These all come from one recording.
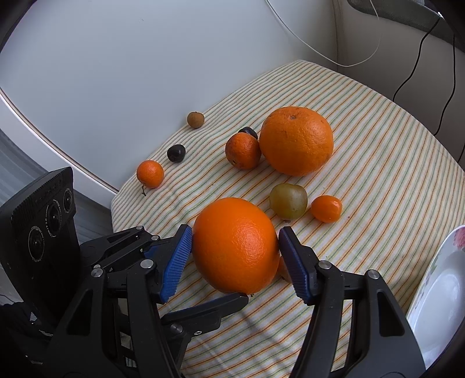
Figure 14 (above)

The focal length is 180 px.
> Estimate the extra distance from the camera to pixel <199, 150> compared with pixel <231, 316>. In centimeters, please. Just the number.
10.9
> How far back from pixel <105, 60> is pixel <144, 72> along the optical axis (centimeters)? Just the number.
4.5
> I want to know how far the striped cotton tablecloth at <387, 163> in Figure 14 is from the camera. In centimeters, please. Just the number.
14.1
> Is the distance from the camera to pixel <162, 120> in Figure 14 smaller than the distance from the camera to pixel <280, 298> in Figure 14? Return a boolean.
False
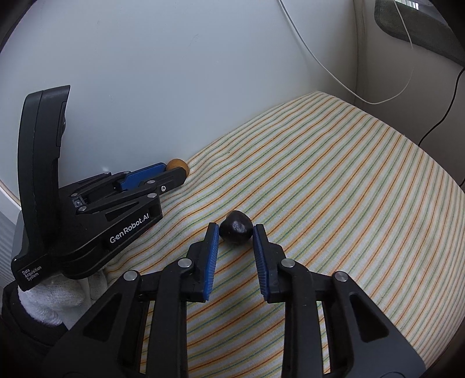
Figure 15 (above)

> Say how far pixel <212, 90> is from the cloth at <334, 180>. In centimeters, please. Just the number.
15.0
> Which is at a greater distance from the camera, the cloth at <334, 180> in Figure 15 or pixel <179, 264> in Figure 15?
cloth at <334, 180> in Figure 15
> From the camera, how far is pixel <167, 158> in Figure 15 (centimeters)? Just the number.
19.7
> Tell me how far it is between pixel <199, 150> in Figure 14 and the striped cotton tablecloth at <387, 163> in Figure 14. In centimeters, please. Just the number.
23.3
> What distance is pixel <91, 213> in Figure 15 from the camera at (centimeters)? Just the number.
8.7
